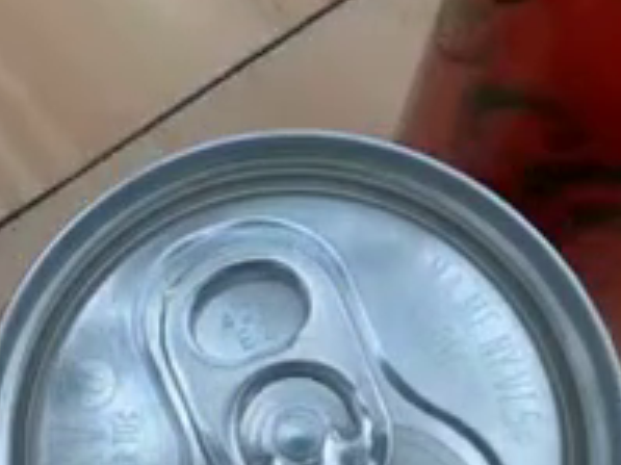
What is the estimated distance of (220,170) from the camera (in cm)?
9.0

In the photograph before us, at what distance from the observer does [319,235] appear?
8.9 centimetres

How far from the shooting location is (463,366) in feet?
0.28

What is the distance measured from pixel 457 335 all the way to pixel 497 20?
0.190 ft

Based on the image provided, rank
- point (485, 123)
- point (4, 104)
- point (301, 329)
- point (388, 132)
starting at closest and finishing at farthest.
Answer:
point (301, 329) < point (485, 123) < point (388, 132) < point (4, 104)

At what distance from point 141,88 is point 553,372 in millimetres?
218

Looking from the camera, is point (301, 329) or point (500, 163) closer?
point (301, 329)

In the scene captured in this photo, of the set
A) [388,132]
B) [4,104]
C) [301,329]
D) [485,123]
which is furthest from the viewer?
[4,104]

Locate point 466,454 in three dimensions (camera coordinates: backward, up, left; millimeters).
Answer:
(-84, -18, -12)

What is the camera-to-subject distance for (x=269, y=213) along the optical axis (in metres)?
0.09

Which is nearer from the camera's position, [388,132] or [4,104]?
[388,132]

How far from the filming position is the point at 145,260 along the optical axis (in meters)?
0.09

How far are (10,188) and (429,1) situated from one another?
0.396 feet

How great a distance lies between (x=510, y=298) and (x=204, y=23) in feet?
0.73

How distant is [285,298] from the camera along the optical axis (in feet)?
0.28

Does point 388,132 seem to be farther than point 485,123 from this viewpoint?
Yes

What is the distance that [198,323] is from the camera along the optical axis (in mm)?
85

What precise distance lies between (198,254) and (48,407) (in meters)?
0.02

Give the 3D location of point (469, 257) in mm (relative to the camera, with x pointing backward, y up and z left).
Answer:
(-90, -2, -13)

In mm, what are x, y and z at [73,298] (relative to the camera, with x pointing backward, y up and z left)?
(-85, -6, 20)

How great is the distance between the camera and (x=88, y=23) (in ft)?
0.96

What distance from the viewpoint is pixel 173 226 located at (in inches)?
3.47

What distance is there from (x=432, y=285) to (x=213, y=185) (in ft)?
0.07
